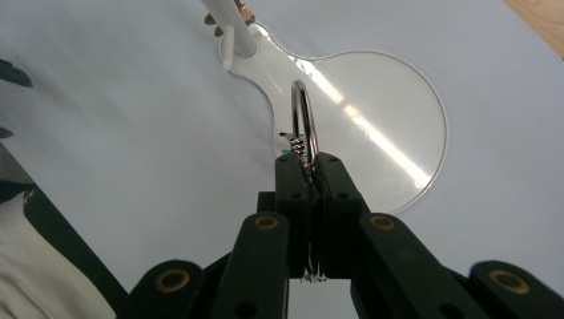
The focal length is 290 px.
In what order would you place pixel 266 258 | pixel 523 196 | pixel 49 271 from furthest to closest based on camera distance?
pixel 49 271 → pixel 523 196 → pixel 266 258

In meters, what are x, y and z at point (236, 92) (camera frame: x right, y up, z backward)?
(-0.049, 0.072, -0.311)

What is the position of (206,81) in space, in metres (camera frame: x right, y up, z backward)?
(-0.081, 0.084, -0.315)

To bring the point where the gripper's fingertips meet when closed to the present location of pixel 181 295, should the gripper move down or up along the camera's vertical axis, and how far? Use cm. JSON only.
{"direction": "down", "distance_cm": 1.8}

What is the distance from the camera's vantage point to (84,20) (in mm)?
329

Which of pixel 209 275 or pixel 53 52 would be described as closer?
pixel 209 275

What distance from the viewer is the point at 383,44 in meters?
0.29

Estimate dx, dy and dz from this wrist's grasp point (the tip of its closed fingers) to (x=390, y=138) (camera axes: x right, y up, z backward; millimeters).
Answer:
(98, 26, -171)

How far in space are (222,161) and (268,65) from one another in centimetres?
11.2

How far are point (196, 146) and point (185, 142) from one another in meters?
0.01

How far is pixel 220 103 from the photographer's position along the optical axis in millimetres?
314

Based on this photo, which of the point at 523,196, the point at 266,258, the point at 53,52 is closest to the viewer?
the point at 266,258

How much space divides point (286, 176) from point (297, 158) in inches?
1.01

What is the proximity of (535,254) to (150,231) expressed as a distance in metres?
0.40

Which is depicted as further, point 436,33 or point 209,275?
point 436,33

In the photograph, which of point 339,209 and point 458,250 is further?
point 458,250

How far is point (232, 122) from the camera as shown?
0.31m

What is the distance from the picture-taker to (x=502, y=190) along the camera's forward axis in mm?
283

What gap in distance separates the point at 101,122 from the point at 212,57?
5.89 inches

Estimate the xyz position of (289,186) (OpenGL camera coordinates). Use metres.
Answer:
(0.002, -0.008, -0.087)

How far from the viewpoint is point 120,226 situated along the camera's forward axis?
0.33 metres

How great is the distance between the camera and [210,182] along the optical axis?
1.043ft

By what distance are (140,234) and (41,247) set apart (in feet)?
0.66

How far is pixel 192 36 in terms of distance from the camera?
1.034 ft

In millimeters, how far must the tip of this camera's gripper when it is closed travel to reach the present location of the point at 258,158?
201

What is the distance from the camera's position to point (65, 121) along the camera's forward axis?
33.7 centimetres

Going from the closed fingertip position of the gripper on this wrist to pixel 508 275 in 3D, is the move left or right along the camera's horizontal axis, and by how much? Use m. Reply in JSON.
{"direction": "right", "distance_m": 0.035}
